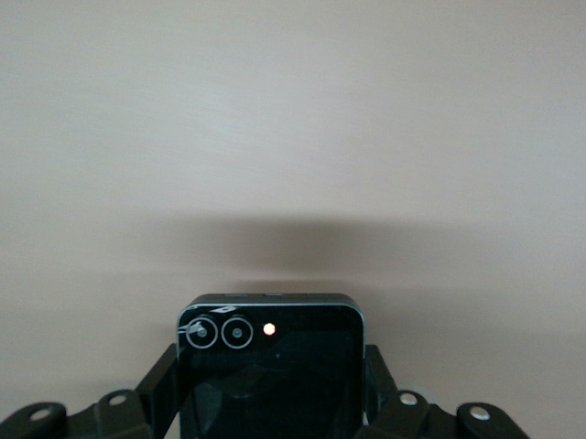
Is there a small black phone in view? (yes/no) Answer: yes
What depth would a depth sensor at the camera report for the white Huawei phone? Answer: not in view
